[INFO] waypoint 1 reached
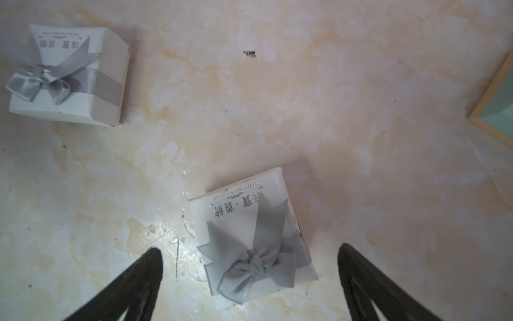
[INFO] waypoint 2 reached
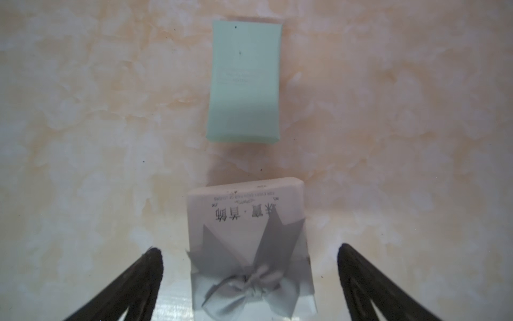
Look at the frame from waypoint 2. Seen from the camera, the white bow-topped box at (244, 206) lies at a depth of eleven centimetres.
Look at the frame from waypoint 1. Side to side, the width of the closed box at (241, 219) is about seven centimetres.
